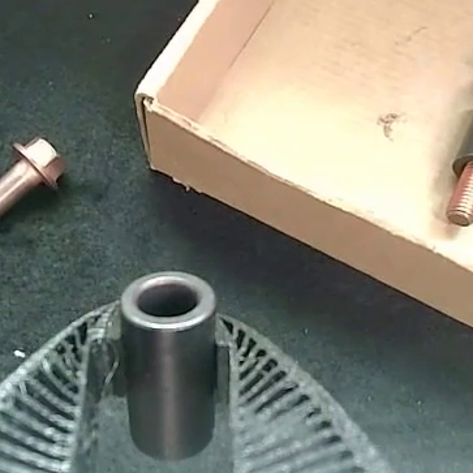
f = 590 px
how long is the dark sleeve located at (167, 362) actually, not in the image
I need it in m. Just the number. 0.040
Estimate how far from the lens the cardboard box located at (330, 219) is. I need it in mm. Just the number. 171
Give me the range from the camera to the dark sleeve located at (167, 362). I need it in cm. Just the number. 11.3
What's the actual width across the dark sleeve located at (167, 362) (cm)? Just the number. 1.9
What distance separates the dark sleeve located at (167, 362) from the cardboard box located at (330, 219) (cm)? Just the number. 7.9
